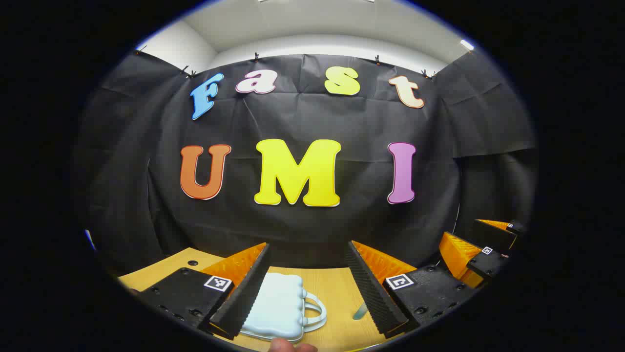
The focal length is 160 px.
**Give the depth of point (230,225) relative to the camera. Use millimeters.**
From the lens, point (230,225) is about 574 mm away.

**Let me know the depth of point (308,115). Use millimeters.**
From where the picture was taken, point (308,115) is about 608 mm away.

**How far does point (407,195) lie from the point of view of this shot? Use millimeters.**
From where the picture was taken, point (407,195) is about 609 mm away.

